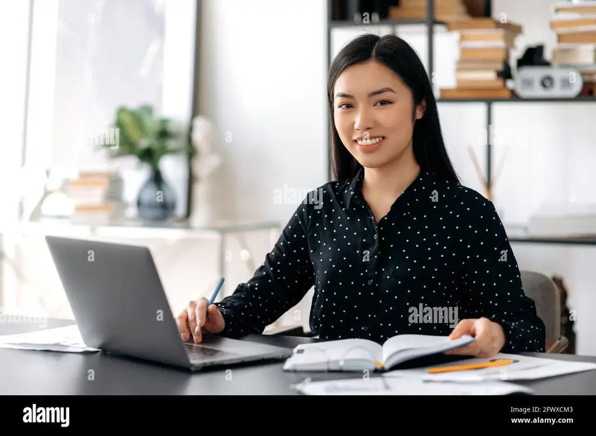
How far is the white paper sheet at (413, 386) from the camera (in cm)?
118.0
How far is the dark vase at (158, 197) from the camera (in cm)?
367.8
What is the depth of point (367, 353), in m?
1.31
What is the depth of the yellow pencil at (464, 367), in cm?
130.7
